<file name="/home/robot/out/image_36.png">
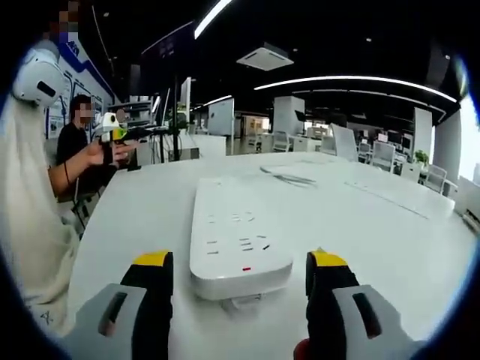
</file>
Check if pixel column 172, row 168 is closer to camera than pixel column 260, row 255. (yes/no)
No.
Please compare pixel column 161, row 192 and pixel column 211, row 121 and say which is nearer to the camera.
Pixel column 161, row 192.
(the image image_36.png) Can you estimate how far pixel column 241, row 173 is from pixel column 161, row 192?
8.7 inches.
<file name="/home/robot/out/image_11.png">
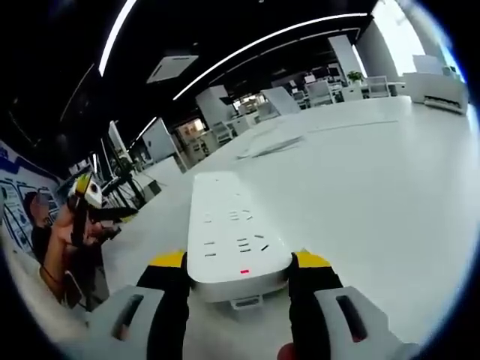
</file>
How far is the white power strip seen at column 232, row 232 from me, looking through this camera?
4.6 inches.
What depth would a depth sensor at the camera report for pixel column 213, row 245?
4.1 inches.
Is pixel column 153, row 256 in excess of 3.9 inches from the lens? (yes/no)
Yes.
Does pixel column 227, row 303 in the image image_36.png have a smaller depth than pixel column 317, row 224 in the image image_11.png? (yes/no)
Yes.
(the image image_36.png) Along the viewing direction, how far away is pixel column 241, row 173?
16.9 inches.
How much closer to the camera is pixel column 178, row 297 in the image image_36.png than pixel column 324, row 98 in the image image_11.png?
85.3 inches.
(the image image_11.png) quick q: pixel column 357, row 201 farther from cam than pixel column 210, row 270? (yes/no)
Yes.
